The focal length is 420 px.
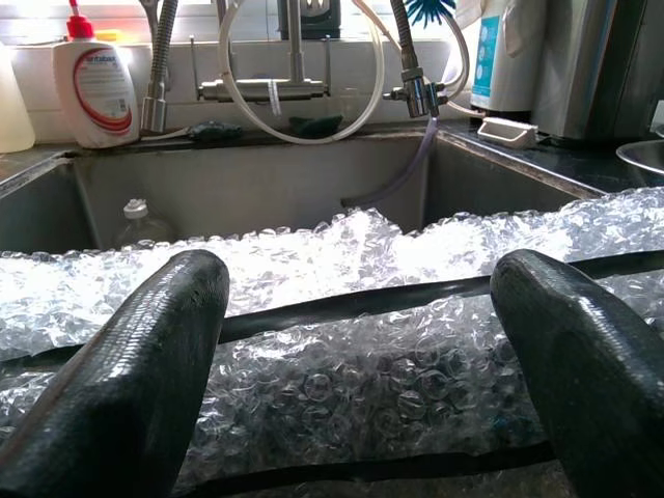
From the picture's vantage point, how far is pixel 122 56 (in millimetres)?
567

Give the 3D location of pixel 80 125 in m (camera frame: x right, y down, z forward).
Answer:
(-0.341, -0.168, 0.550)

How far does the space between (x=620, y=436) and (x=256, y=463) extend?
0.130 m

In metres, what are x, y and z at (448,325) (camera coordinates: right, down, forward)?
(0.045, 0.030, 0.167)

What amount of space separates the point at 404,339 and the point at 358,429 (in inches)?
1.50

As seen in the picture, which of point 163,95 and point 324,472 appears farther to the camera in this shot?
point 163,95

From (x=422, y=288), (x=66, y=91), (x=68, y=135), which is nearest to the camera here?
(x=422, y=288)

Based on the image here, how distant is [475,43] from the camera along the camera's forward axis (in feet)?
2.059

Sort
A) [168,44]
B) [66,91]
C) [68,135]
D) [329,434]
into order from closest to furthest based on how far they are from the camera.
[329,434] < [168,44] < [66,91] < [68,135]

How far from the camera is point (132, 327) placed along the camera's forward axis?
0.066 meters

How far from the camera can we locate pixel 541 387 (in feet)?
0.266

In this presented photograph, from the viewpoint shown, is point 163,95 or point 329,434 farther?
point 163,95

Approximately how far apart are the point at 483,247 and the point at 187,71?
0.536 metres

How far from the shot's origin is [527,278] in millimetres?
88

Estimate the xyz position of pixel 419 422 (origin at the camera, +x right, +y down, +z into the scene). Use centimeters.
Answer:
(3.3, 6.7, 16.2)

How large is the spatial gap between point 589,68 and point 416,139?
24.5 centimetres

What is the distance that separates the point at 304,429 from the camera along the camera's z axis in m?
0.156

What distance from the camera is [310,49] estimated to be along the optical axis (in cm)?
59.8

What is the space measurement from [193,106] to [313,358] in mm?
547

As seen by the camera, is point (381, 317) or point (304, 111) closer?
point (381, 317)

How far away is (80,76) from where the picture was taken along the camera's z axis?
528mm

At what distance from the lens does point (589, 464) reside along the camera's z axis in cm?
6.7
